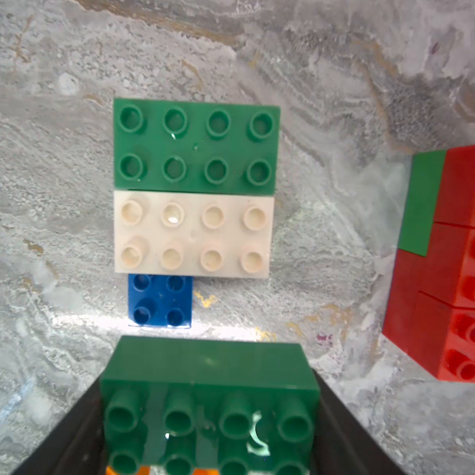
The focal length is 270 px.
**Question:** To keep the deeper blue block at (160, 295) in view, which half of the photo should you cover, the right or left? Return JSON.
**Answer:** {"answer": "right"}

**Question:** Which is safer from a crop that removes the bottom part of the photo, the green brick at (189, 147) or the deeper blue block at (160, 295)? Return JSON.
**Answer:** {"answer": "the green brick"}

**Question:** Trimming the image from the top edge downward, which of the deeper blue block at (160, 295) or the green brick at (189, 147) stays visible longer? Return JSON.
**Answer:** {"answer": "the deeper blue block"}

